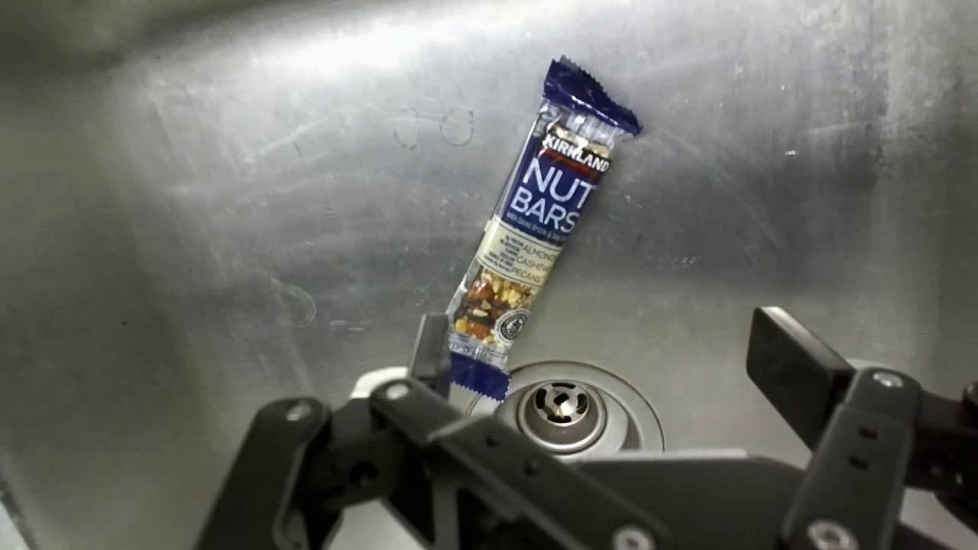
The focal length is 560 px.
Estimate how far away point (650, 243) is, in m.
0.27
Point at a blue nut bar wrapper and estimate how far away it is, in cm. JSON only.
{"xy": [582, 123], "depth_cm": 23.7}
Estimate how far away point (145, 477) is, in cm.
25.2
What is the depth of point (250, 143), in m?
0.27
